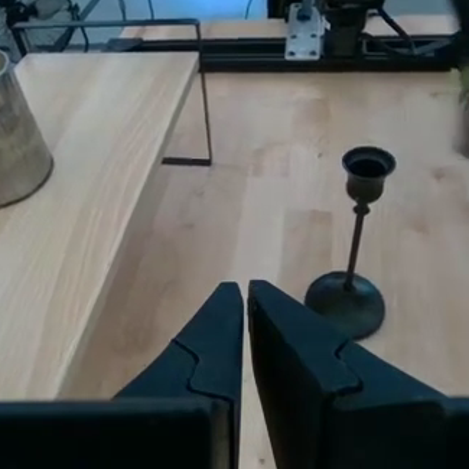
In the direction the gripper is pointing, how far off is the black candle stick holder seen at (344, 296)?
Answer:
26 cm
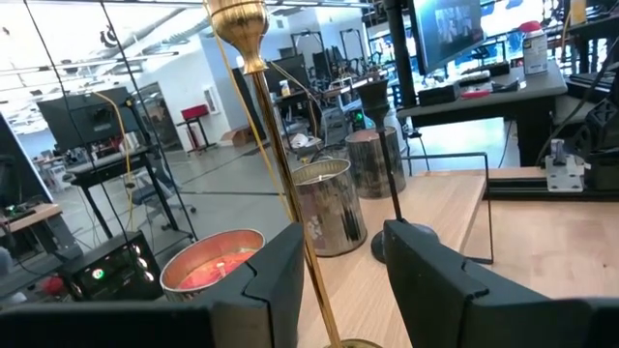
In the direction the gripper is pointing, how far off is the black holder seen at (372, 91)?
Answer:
18 cm
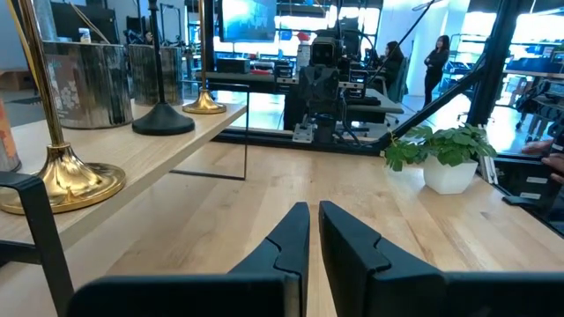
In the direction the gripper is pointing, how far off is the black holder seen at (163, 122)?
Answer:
21 cm
